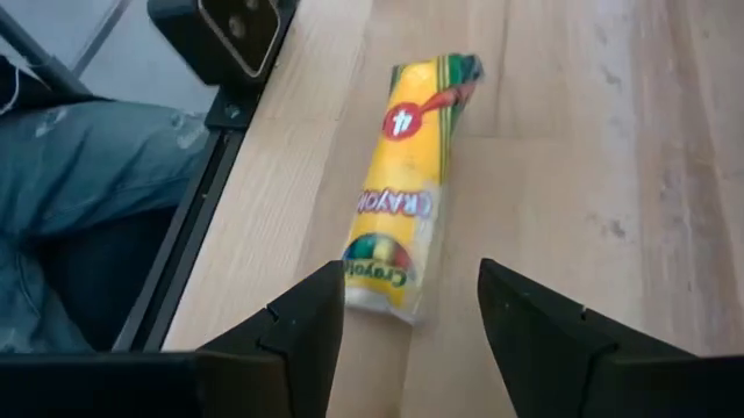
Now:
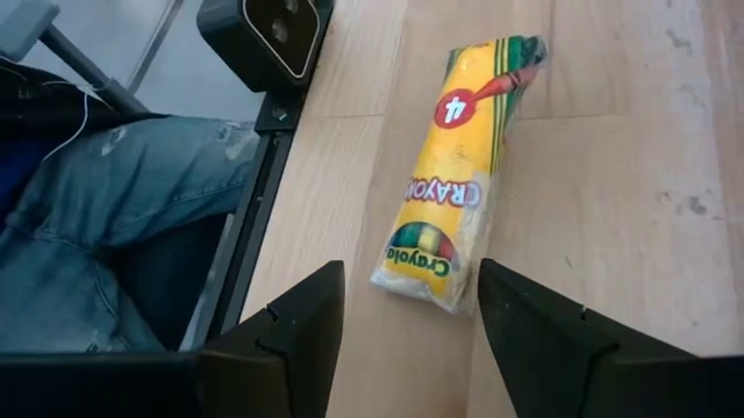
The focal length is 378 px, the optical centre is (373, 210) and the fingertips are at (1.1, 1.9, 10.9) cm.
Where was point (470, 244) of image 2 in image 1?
[425, 253]
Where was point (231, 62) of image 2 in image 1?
[184, 51]
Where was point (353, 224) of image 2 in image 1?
[300, 230]
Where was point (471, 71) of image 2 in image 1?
[415, 86]
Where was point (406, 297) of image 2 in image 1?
[357, 310]
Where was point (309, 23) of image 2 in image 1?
[269, 23]
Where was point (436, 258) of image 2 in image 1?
[392, 268]
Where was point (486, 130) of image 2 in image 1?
[433, 142]
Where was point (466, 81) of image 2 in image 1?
[411, 95]
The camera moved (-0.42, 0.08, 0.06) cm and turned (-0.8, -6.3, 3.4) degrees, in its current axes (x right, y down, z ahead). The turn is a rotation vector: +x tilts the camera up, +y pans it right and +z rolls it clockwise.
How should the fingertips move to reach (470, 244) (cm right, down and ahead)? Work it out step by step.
Same point in image 1: (425, 253)
Lens distortion: small
Without the rotation = (425, 253) rotated by (0.8, 6.3, -3.4) degrees = (470, 244)
Parallax in x = 470 − 470 = 0 px, too small to triangulate
Estimated depth ≈ 10.9 cm
Right of the camera = (x − centre x) × depth / focal length = (470 − 373) × 10.9 / 378 = 2.8 cm
Down from the camera = (y − centre y) × depth / focal length = (244 − 210) × 10.9 / 378 = 1.0 cm
From the fingertips = (right, down, depth) − fingertips = (2.8, 1.0, 10.9) − (1.1, 1.9, 10.9) = (1.7, -0.9, 0.0) cm
Between the fingers? yes
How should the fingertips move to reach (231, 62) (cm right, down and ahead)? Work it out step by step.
Same point in image 1: (184, 51)
Lens distortion: small
Without the rotation = (184, 51) rotated by (0.8, 6.3, -3.4) degrees = (224, 62)
Parallax in x = 224 − 231 = -7 px, too small to triangulate
Estimated depth ≈ 16.6 cm
Right of the camera = (x − centre x) × depth / focal length = (231 − 373) × 16.6 / 378 = -6.2 cm
Down from the camera = (y − centre y) × depth / focal length = (62 − 210) × 16.6 / 378 = -6.5 cm
From the fingertips = (right, down, depth) − fingertips = (-6.2, -6.5, 16.6) − (1.1, 1.9, 10.9) = (-7.3, -8.4, 5.7) cm
Between the fingers? no
